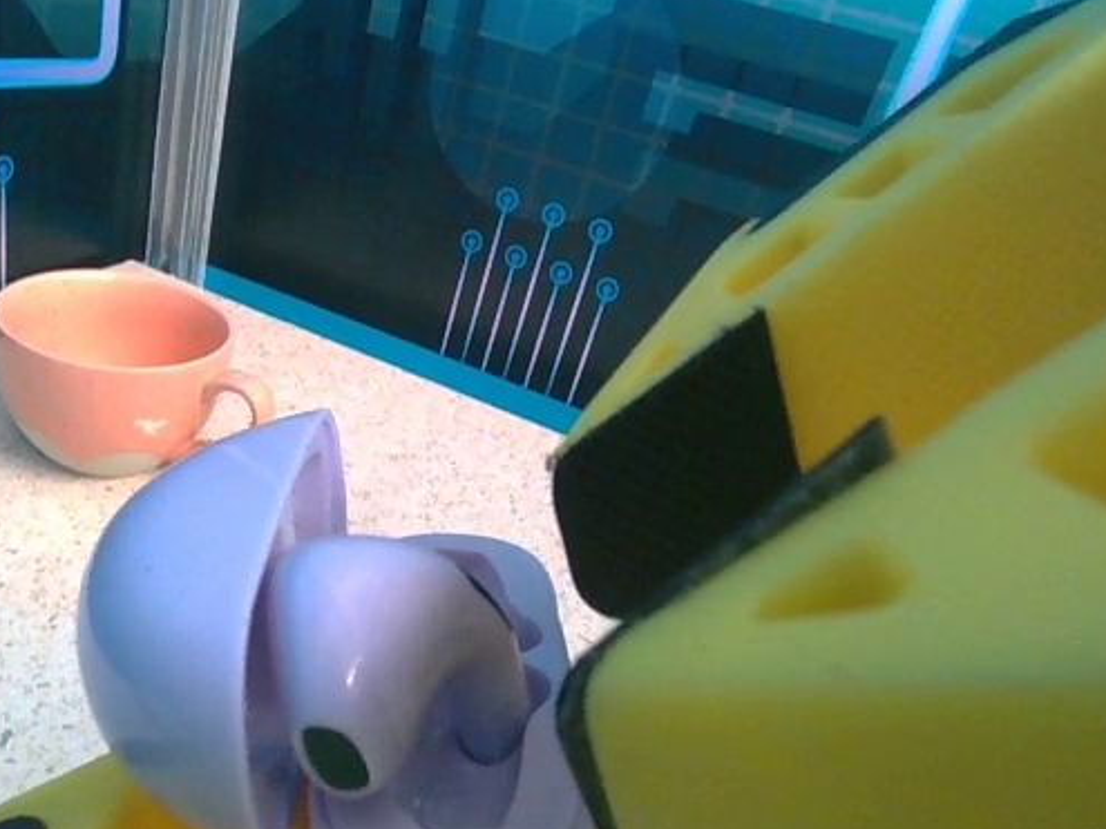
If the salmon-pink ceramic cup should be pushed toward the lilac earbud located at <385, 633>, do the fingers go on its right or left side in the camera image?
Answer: Left
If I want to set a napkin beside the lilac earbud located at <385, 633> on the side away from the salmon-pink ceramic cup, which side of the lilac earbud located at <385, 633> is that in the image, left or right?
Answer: Right
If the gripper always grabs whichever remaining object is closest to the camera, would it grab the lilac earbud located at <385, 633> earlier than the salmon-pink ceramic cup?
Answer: Yes
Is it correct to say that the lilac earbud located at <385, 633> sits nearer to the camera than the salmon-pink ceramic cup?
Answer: Yes
